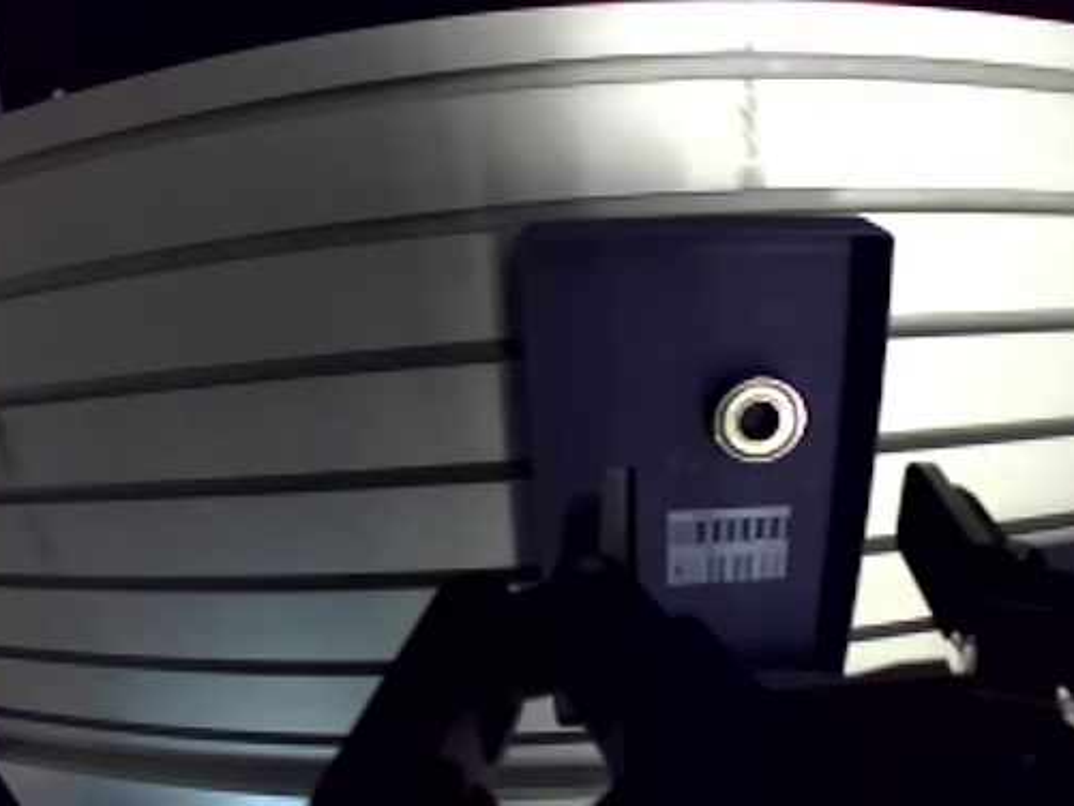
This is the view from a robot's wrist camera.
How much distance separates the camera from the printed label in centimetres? It's 33.3 cm away.
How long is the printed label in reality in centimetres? It measures roughly 5.0 cm.
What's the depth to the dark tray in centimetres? 29.8 cm or so.
